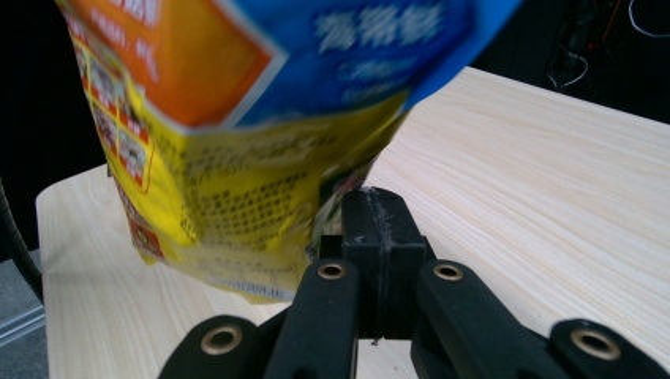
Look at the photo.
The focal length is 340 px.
How much distance separates the camera from the pouch at pixel (237, 158)? Use cm. Answer in a sentence. The camera is separated from the pouch at pixel (237, 158) by 7.9 cm.
How much distance separates the camera from the point at (245, 163)? Use cm. Answer in a sentence. The camera is separated from the point at (245, 163) by 7.9 cm.
How much distance separates the camera from the point at (495, 209)? Use cm. Answer in a sentence. The camera is separated from the point at (495, 209) by 30.7 cm.
